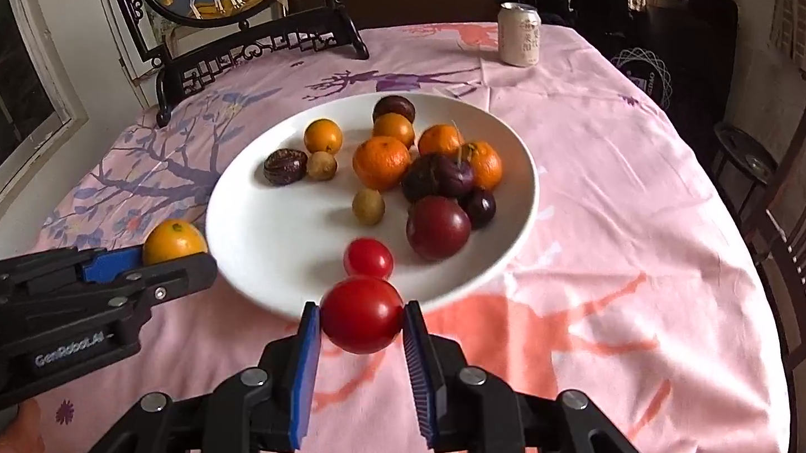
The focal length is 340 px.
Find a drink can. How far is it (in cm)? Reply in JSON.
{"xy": [519, 20], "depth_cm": 37.7}
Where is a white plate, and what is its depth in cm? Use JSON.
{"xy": [277, 245], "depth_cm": 25.5}
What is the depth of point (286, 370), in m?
0.084
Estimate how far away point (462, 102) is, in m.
0.298
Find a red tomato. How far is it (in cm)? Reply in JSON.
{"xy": [361, 313], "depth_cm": 11.6}
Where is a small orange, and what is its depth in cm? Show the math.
Location: (383, 159)
Opposite edges: (357, 147), (402, 176)
Span in the image = √((402 - 357)² + (176 - 147)²) = 54 px
Physical span ≈ 4.1 cm
Depth = focal length · physical span / span in the image = 340 · 4.1 / 54 = 25.8 cm
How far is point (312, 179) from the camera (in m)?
0.300
